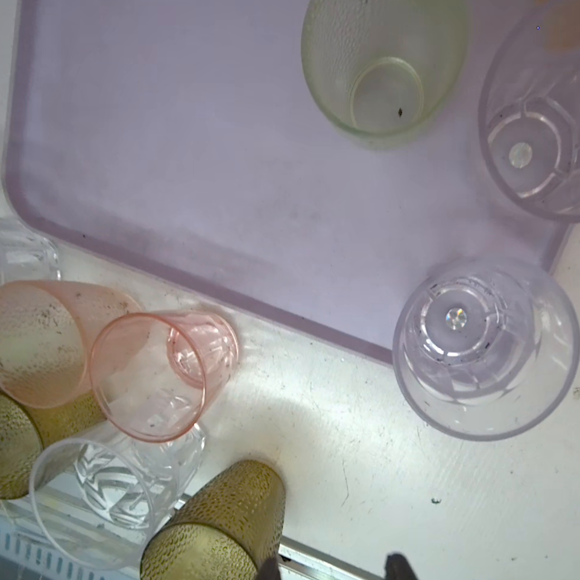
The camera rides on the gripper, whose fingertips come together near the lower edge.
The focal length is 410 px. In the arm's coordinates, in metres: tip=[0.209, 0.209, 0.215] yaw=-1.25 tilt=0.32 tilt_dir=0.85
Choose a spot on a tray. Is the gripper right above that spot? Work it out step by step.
Tray: pixel (179, 161)
Spot straight below the gripper: (370, 365)
Error right in the image: about -0.135 m
Error up in the image: about 0.133 m
Image right, in the arm's axes = (cos(yaw), sin(yaw)) = (cos(-1.25), sin(-1.25)) = (0.315, -0.949)
Image up, in the arm's axes = (-sin(yaw), cos(yaw)) = (0.949, 0.315)
Move = error right * image right + error up * image up = -0.135 * (0.315, -0.949) + 0.133 * (0.949, 0.315) = (0.084, 0.170) m
Target = tip + move = (0.209, 0.209) + (0.084, 0.170) = (0.293, 0.379) m
Length of the move = sqrt(0.084^2 + 0.170^2) = 0.190 m
Lined up (within 0.02 m)? 0.190 >= 0.02, so no
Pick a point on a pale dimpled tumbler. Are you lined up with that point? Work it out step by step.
Pale dimpled tumbler: pixel (43, 319)
Spot straight below the gripper: (370, 365)
Error right in the image: about -0.197 m
Error up in the image: about 0.036 m
Image right, in the arm's axes = (cos(yaw), sin(yaw)) = (cos(-1.25), sin(-1.25)) = (0.315, -0.949)
Image up, in the arm's axes = (-sin(yaw), cos(yaw)) = (0.949, 0.315)
Move = error right * image right + error up * image up = -0.197 * (0.315, -0.949) + 0.036 * (0.949, 0.315) = (-0.028, 0.198) m
Target = tip + move = (0.209, 0.209) + (-0.028, 0.198) = (0.181, 0.407) m
Length of the move = sqrt((-0.028)^2 + 0.198^2) = 0.200 m
Lined up (within 0.02 m)? 0.200 >= 0.02, so no
